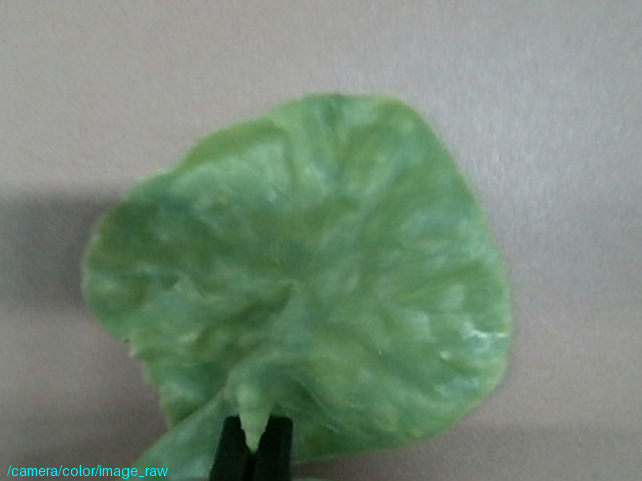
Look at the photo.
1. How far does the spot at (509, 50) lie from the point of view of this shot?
about 6.3 in
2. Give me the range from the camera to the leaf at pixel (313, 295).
about 6.0 in
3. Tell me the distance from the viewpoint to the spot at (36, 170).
about 6.3 in
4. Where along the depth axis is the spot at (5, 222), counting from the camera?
about 6.3 in
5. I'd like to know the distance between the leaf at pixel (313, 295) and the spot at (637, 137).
about 3.7 in
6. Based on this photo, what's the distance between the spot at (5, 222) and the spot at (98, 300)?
about 1.4 in
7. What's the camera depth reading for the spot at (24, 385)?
about 6.5 in
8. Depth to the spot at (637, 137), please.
about 6.4 in
